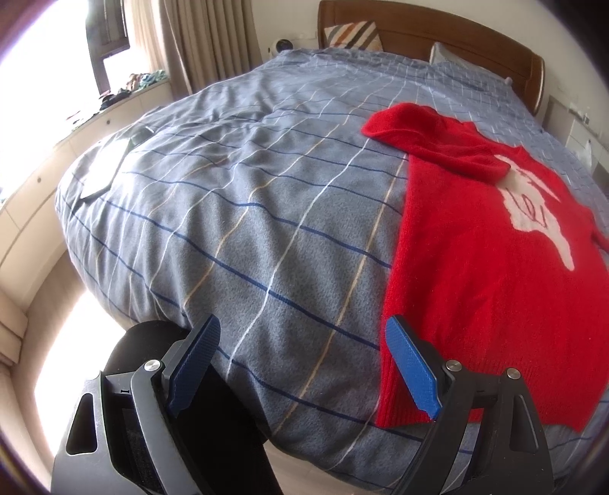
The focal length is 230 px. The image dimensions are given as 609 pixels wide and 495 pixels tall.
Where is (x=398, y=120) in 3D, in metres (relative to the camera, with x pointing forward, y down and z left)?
(0.243, -0.166, -0.122)

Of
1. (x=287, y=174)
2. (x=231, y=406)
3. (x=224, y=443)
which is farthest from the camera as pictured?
(x=287, y=174)

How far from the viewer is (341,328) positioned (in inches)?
5.13

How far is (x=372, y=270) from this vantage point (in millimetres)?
145

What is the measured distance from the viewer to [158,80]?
1143 millimetres

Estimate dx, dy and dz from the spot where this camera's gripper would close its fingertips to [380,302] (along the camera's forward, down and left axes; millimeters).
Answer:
(4, -4, -49)

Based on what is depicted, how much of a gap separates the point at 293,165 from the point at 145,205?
156 mm

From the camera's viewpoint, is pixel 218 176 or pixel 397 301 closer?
pixel 397 301

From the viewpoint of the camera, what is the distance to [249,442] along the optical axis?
11.0cm

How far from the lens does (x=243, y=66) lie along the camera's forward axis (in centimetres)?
162.8

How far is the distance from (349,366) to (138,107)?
1.875 metres

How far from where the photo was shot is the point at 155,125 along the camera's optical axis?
1.244 feet

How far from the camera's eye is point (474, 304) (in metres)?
0.121

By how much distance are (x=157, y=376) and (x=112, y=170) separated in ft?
1.319

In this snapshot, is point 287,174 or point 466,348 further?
point 287,174

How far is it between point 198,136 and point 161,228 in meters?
0.188

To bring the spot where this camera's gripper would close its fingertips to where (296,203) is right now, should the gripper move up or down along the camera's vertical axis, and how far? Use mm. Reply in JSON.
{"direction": "up", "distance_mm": 72}

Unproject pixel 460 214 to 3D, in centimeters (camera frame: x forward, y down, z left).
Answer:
(16.5, -3.3, -13.6)

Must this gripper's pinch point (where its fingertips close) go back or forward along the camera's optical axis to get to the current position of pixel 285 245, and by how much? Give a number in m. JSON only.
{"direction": "forward", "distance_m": 0.025}

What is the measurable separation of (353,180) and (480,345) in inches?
6.50

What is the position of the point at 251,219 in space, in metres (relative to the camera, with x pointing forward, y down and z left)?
(0.168, -0.024, 0.037)

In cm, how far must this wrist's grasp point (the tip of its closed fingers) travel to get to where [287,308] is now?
1.0

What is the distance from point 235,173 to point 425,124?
10.30 inches

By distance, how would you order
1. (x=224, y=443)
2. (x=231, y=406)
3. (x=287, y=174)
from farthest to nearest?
1. (x=287, y=174)
2. (x=231, y=406)
3. (x=224, y=443)

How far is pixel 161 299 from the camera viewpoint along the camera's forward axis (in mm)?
152

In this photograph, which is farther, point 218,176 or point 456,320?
point 218,176

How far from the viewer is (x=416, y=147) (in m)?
0.222
